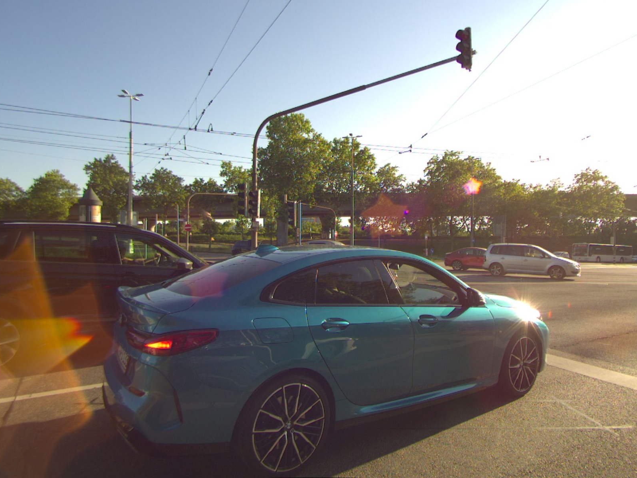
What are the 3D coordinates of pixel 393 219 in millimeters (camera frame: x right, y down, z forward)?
(14209, -3500, 73934)

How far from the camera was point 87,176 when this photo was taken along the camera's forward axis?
6623 centimetres

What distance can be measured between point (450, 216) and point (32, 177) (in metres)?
78.1

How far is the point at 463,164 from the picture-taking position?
70023mm

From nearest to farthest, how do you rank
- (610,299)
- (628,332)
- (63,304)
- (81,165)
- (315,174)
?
(63,304) < (628,332) < (610,299) < (315,174) < (81,165)

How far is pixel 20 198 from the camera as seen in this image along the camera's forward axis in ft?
260

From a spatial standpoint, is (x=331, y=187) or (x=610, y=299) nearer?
(x=610, y=299)

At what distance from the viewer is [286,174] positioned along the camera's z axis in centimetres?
5060

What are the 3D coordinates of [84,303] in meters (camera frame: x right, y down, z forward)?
(-2.75, 0.73, 4.60)

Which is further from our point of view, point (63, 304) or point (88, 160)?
point (88, 160)

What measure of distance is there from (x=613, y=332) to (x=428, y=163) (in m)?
70.9

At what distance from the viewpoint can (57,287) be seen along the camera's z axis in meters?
4.55

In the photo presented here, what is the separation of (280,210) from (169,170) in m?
33.8

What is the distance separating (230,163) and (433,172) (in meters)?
39.2

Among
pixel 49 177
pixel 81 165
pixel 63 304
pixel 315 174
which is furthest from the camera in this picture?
pixel 49 177

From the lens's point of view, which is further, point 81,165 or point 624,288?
point 81,165

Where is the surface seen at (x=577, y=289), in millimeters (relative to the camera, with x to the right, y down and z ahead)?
(8548, 1604, 12987)

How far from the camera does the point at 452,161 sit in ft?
225

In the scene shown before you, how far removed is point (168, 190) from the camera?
7438 centimetres

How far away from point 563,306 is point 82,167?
244 ft

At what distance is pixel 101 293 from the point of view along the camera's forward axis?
4.76 meters

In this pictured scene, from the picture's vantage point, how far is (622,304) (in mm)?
9878

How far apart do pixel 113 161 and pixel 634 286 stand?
73.4 m
